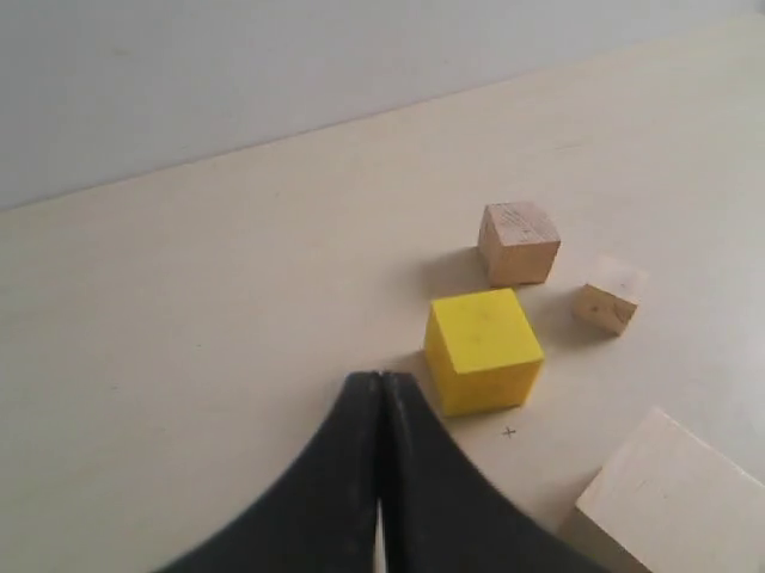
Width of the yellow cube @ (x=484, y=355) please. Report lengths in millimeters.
around 82 millimeters
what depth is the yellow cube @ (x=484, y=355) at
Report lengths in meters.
around 0.378 meters
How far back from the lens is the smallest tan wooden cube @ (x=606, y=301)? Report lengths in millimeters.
around 452 millimeters
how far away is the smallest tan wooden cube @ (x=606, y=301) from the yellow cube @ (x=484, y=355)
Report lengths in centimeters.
around 13.2 centimeters
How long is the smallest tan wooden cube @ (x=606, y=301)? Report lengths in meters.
around 0.053 meters
